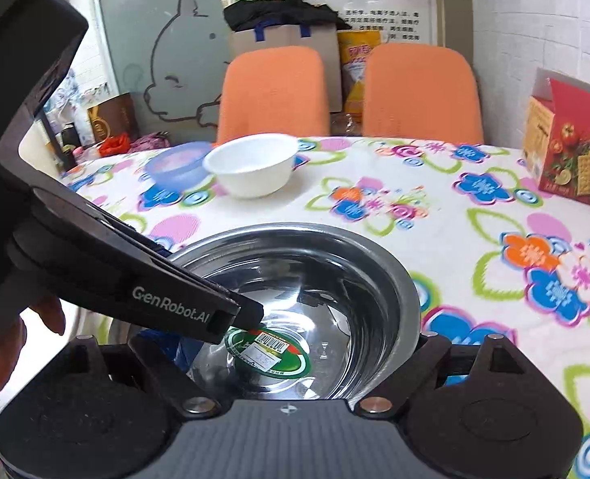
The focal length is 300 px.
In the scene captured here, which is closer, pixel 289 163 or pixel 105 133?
pixel 289 163

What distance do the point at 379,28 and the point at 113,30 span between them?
1.451m

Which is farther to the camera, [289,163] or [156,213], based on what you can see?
[156,213]

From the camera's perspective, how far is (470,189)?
0.323 m

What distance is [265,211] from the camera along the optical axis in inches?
13.00

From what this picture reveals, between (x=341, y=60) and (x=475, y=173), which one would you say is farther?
(x=341, y=60)

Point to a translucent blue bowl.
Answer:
[176, 167]

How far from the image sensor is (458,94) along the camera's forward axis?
73.0 centimetres

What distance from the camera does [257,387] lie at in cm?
12.6

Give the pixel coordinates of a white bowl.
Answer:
[255,169]

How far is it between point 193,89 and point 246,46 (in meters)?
0.516

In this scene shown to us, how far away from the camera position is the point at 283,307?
15.7cm

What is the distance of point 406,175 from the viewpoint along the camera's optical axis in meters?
0.363

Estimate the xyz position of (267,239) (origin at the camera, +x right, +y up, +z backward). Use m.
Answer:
(-0.015, 0.000, -0.165)

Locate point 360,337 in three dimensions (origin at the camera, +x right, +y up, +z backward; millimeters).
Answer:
(30, -45, -131)

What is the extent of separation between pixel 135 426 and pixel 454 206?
336 mm

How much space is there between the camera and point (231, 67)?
852 mm

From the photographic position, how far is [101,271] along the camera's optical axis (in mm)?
66

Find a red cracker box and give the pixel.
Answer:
[569,156]

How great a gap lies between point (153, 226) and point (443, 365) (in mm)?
338
